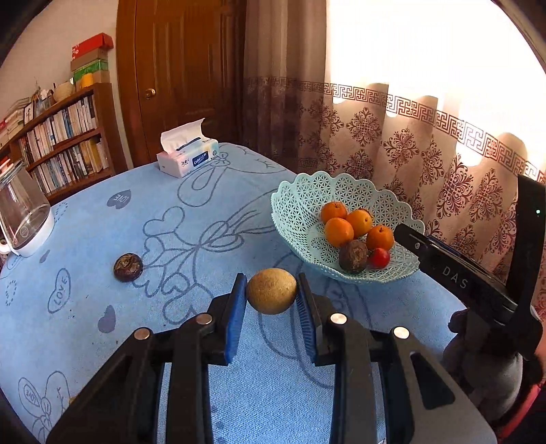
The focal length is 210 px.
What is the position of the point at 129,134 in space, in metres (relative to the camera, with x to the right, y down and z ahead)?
(-0.918, -0.588, 1.037)

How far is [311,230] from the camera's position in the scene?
0.987 feet

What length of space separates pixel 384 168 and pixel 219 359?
60.9cm

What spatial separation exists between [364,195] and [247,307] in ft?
0.839

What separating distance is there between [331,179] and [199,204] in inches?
8.92

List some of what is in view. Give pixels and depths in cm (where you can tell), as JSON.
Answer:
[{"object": "tissue box", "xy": [187, 158], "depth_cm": 41.3}, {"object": "pale green lattice basket", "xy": [297, 208], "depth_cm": 30.7}, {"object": "door", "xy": [184, 68], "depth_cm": 93.9}, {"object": "round tan fruit", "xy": [271, 294], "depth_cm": 10.3}, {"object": "bookshelf", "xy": [65, 137]}, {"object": "glass kettle", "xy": [21, 219]}]

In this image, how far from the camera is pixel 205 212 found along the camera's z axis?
33.0 centimetres

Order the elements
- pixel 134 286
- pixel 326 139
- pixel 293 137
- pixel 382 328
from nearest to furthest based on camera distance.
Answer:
pixel 382 328, pixel 134 286, pixel 326 139, pixel 293 137

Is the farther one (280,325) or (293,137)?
(293,137)

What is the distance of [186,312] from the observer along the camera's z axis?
0.199 meters

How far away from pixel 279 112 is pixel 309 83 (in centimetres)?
20.6

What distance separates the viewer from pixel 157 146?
3.837 feet

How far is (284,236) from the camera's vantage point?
0.212 m

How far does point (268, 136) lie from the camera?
0.997 m

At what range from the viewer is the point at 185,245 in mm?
273

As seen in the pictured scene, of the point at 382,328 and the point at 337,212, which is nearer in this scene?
the point at 382,328

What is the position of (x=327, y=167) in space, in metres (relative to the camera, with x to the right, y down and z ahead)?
(0.218, -0.222, 0.769)

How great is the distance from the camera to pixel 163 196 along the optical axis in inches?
14.28
